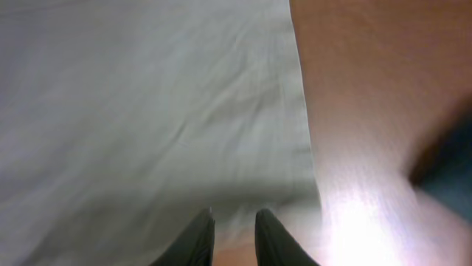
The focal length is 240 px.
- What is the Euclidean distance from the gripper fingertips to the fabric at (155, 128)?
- About 6.5 inches
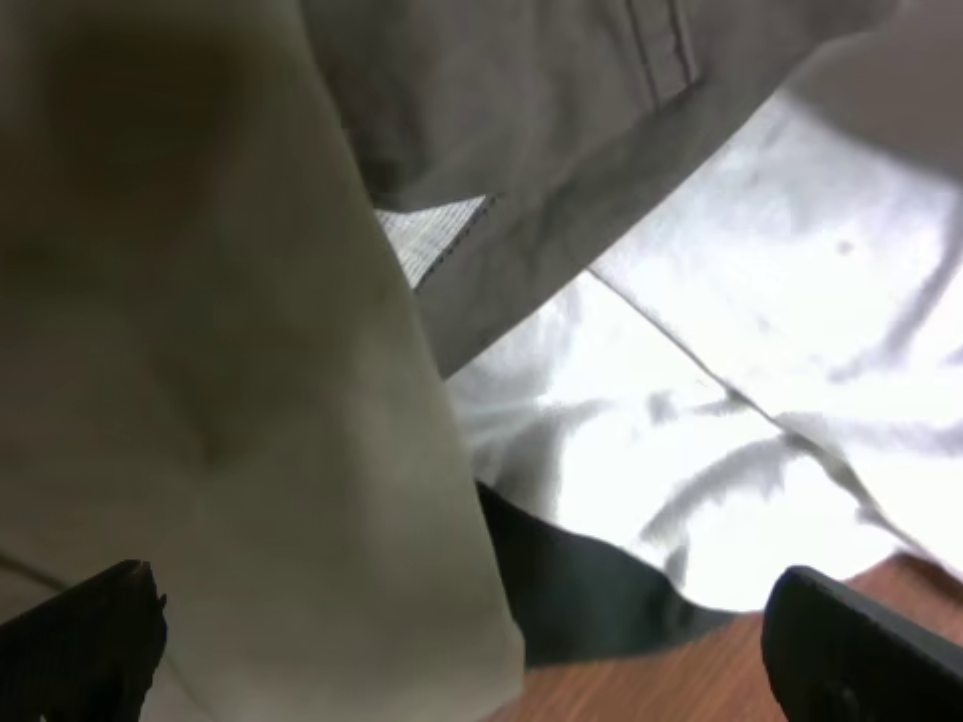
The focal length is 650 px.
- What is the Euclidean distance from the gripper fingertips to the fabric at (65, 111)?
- About 3.7 inches
